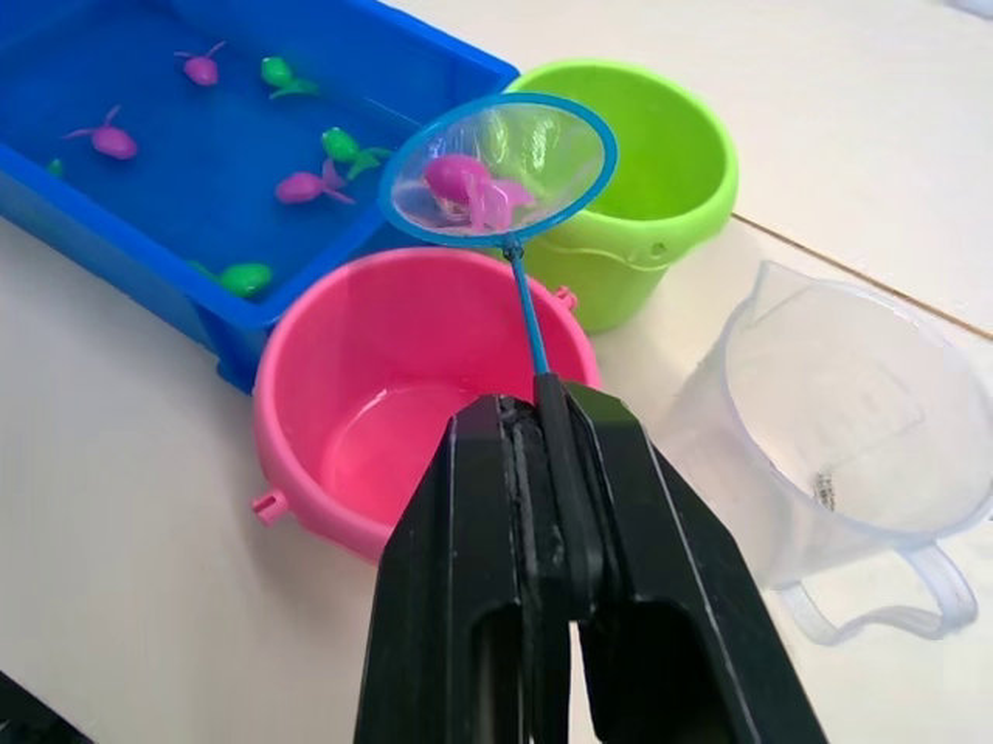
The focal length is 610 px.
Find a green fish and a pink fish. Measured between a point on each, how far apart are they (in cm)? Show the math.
Green fish: at (339, 143), depth ~ 33.2 cm
Pink fish: at (298, 189), depth ~ 31.0 cm
Offset across the image ~ 3.5 cm
Depth offset = 33.2 - 31.0 = 2.2 cm
Total distance = sqrt(offset across the image**2 + depth offset**2) = sqrt(3.5**2 + 2.2**2) = 4.1 cm
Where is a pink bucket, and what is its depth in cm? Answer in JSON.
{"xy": [411, 332], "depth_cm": 24.8}
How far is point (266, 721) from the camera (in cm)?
20.8
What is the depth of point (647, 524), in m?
0.061
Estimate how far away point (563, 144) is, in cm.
20.3
